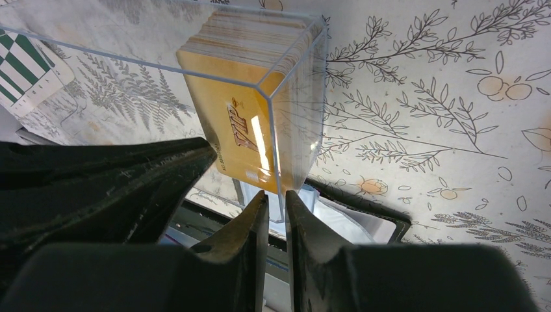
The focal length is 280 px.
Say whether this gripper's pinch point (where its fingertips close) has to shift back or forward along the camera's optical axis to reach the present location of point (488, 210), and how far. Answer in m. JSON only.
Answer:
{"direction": "forward", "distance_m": 0.019}

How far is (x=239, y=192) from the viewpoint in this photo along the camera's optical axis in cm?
30.1

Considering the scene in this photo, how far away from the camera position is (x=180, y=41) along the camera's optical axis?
18.4 cm

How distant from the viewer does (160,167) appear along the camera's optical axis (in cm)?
12.8

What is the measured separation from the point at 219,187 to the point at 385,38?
0.801 feet

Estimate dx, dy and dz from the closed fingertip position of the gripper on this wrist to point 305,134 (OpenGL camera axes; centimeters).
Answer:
(1.6, 3.2, -0.9)

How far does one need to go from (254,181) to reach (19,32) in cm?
27.2

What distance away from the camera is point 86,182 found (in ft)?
0.347

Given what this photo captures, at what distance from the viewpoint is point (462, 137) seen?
0.466 feet

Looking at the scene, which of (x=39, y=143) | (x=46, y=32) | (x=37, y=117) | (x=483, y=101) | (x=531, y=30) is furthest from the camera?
(x=39, y=143)

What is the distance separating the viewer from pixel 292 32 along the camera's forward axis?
12.7 centimetres

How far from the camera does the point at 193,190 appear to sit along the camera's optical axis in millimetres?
367

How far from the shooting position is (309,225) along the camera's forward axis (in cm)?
9.3

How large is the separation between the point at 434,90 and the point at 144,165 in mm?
138

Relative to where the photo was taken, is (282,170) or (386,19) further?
(282,170)

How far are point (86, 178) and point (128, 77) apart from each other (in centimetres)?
16.7

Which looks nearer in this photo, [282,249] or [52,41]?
[52,41]

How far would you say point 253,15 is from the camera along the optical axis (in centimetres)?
14.2

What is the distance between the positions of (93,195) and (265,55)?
0.086 meters

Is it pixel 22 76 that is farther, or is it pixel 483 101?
pixel 22 76

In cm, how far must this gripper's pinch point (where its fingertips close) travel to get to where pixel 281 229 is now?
18.6

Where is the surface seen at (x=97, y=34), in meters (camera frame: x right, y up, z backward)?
(-0.144, 0.099, -0.220)

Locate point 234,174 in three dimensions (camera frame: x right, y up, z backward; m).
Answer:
(-0.027, -0.009, -0.175)

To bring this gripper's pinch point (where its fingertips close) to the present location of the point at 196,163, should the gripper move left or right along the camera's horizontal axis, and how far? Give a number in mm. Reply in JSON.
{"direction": "left", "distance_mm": 42}

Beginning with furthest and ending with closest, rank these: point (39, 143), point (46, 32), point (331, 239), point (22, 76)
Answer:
point (39, 143)
point (22, 76)
point (46, 32)
point (331, 239)

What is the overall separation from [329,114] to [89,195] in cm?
12.8

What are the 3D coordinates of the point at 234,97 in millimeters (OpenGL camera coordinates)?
(-20, 28, -126)
